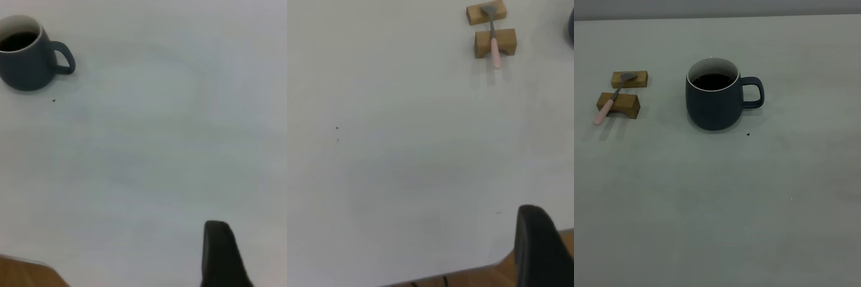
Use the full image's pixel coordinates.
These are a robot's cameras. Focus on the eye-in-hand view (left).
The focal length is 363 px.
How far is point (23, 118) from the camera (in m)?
0.572
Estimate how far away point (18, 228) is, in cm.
48.3
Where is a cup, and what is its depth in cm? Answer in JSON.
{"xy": [24, 56], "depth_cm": 53.8}
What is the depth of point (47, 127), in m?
0.564
